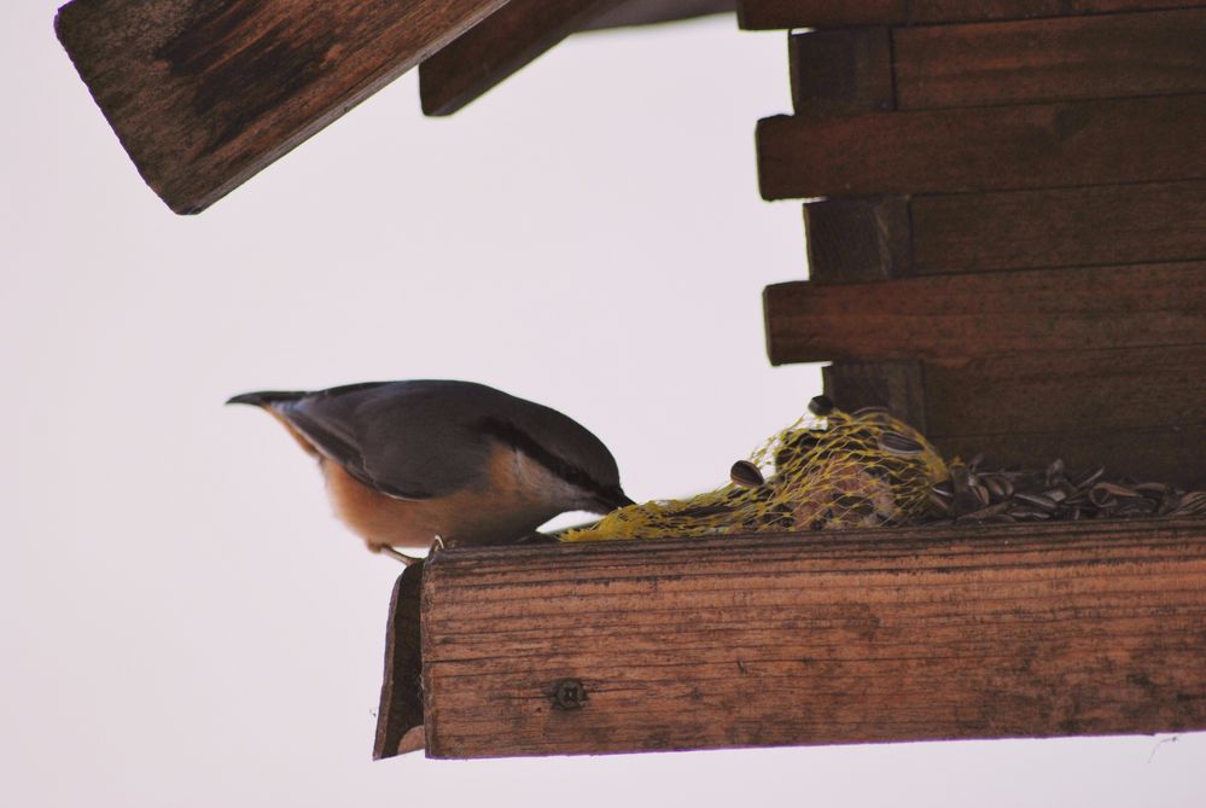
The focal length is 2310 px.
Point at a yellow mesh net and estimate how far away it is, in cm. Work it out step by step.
Location: (799, 483)
Edge pixels: (564, 538), (937, 454)
Span in pixels = sqrt((937 - 564)**2 + (538 - 454)**2) = 382 px
Real span ~ 11.8 cm
Depth = focal length * real span / span in pixels = 2310 * 11.8 / 382 = 71.4 cm
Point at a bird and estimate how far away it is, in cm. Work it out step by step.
Location: (444, 463)
Edge pixels: (227, 401), (633, 503)
Span in pixels = sqrt((633 - 227)**2 + (503 - 401)**2) = 419 px
Real span ~ 14.9 cm
Depth = focal length * real span / span in pixels = 2310 * 14.9 / 419 = 82.1 cm
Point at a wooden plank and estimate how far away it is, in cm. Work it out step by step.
Location: (402, 670)
Edge pixels: (392, 755), (412, 564)
Span in pixels = sqrt((412 - 392)**2 + (755 - 564)**2) = 192 px
Real span ~ 5.2 cm
Depth = focal length * real span / span in pixels = 2310 * 5.2 / 192 = 62.6 cm
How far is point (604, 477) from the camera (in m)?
0.79
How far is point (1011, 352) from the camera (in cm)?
73.6
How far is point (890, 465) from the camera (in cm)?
70.5
